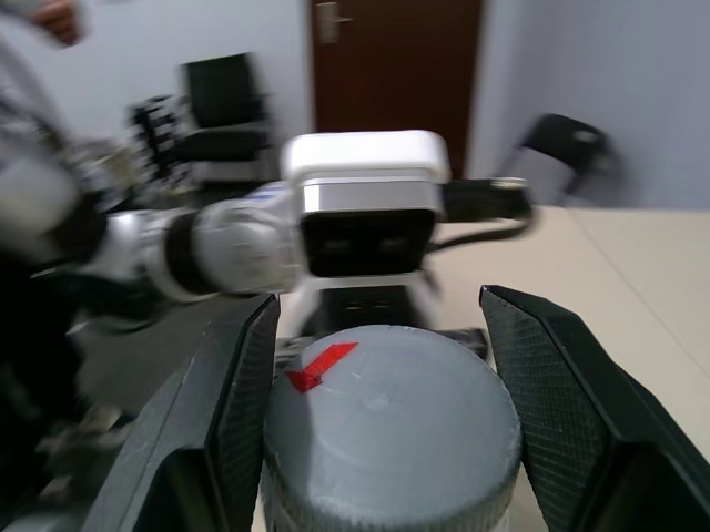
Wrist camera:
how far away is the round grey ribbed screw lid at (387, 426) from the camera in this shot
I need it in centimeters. It's about 7.5 cm away.
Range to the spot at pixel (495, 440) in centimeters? The depth is 7.4 cm.
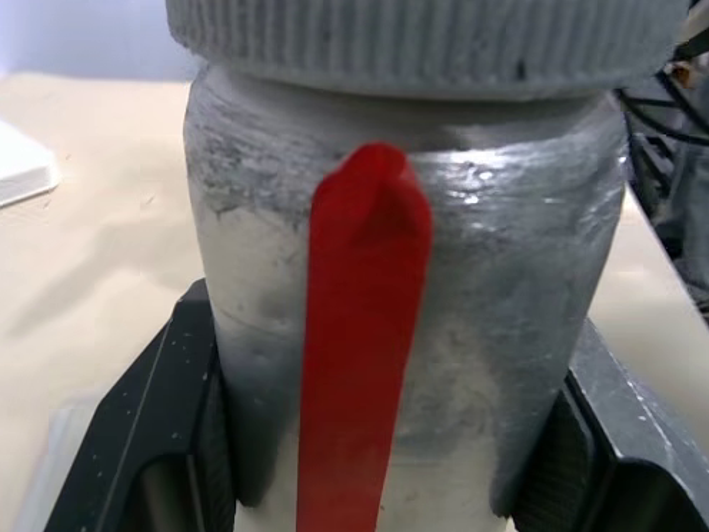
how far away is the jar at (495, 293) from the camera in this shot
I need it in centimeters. It's about 5.5 cm away.
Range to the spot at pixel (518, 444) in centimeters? The depth is 6.5 cm.
